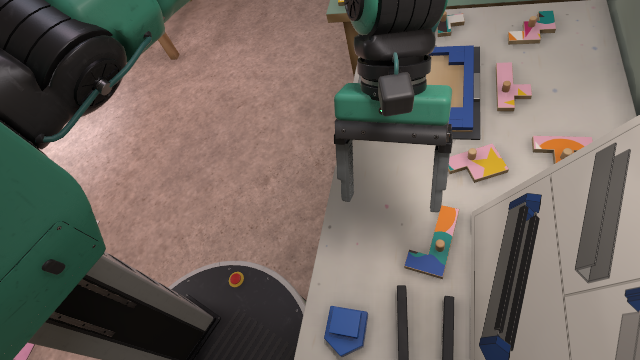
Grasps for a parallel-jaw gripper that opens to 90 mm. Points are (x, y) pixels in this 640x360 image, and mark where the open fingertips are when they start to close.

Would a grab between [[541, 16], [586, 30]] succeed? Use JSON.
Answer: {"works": false, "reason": "finger_hits_object"}

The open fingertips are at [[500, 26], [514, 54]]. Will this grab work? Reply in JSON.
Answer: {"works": false, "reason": "slips"}

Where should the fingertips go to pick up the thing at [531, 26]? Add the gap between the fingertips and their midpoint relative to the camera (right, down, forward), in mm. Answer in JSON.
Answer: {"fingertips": [[518, 20], [548, 36]], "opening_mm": 66, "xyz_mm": [384, -273, 710]}

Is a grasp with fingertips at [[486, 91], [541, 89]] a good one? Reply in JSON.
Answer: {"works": true}

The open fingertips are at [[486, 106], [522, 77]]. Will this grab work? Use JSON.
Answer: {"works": true}

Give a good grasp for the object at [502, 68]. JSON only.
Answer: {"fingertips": [[487, 74], [523, 103]]}

